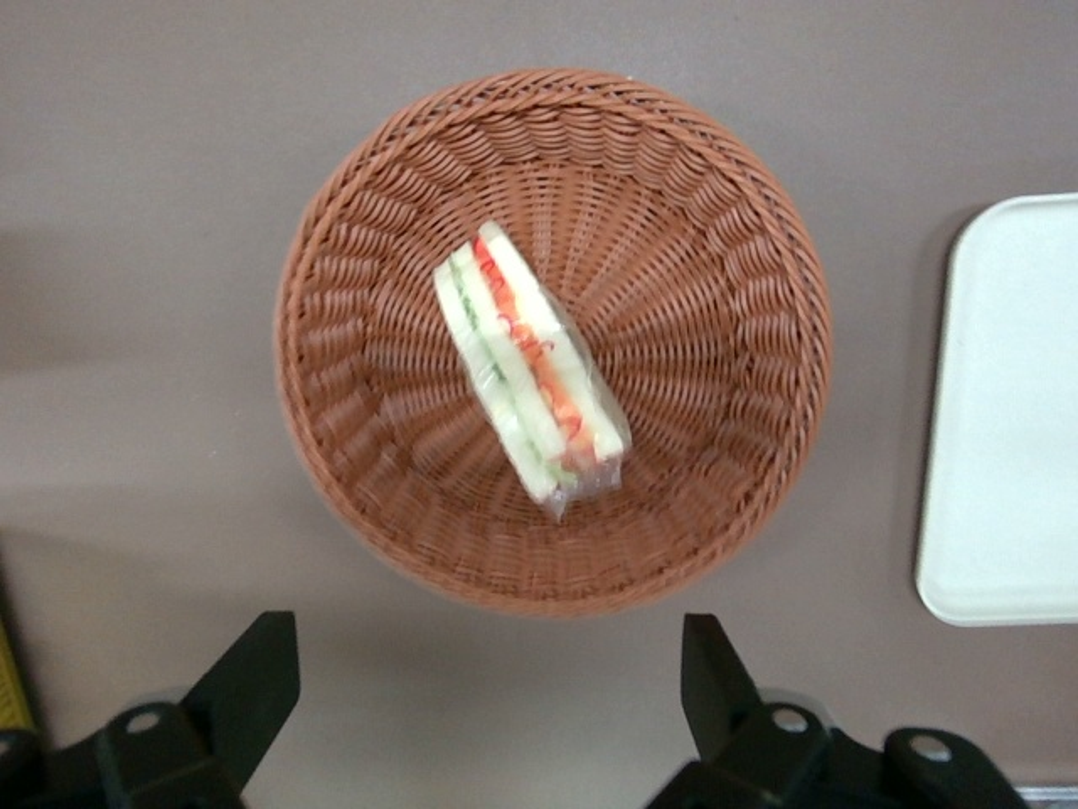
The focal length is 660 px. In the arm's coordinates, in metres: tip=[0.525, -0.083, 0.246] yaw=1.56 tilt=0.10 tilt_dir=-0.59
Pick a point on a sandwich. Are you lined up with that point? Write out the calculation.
Sandwich: pixel (531, 373)
Where the gripper would land: (529, 463)
Gap right in the image ≈ 0.000 m
Gap up in the image ≈ 0.036 m
Image right, in the arm's axes = (cos(yaw), sin(yaw)) = (cos(1.56), sin(1.56)) = (0.011, 1.000)
Image up, in the arm's axes = (-sin(yaw), cos(yaw)) = (-1.000, 0.011)
Move = gap right · image right + gap up · image up = 0.000 · (0.011, 1.000) + 0.036 · (-1.000, 0.011) = (-0.036, 0.000) m
Target = tip + move = (0.525, -0.083) + (-0.036, 0.000) = (0.489, -0.083) m
Distance to move = √((-0.036)² + 0.000²) = 0.036 m
Lined up (within 0.02 m)? 0.036 ≥ 0.02, so no
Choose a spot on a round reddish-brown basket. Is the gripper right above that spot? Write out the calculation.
Round reddish-brown basket: pixel (339, 423)
Where the gripper would land: (529, 463)
Gap right in the image ≈ -0.117 m
Gap up in the image ≈ -0.007 m, ignoring height (the point only appears above the landing spot because of the viewpoint)
Image right, in the arm's axes = (cos(yaw), sin(yaw)) = (cos(1.56), sin(1.56)) = (0.011, 1.000)
Image up, in the arm's axes = (-sin(yaw), cos(yaw)) = (-1.000, 0.011)
Move = gap right · image right + gap up · image up = -0.117 · (0.011, 1.000) + (-0.007) · (-1.000, 0.011) = (0.006, -0.117) m
Target = tip + move = (0.525, -0.083) + (0.006, -0.117) = (0.531, -0.200) m
Distance to move = √(0.006² + (-0.117)²) = 0.117 m
Lined up (within 0.02 m)? 0.117 ≥ 0.02, so no
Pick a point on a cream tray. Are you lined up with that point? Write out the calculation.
Cream tray: pixel (1011, 423)
Where the gripper would land: (529, 463)
Gap right in the image ≈ 0.285 m
Gap up in the image ≈ -0.017 m, ignoring height (the point only appears above the landing spot because of the viewpoint)
Image right, in the arm's axes = (cos(yaw), sin(yaw)) = (cos(1.56), sin(1.56)) = (0.011, 1.000)
Image up, in the arm's axes = (-sin(yaw), cos(yaw)) = (-1.000, 0.011)
Move = gap right · image right + gap up · image up = 0.285 · (0.011, 1.000) + (-0.017) · (-1.000, 0.011) = (0.020, 0.285) m
Target = tip + move = (0.525, -0.083) + (0.020, 0.285) = (0.545, 0.202) m
Distance to move = √(0.020² + 0.285²) = 0.286 m
Lined up (within 0.02 m)? 0.286 ≥ 0.02, so no
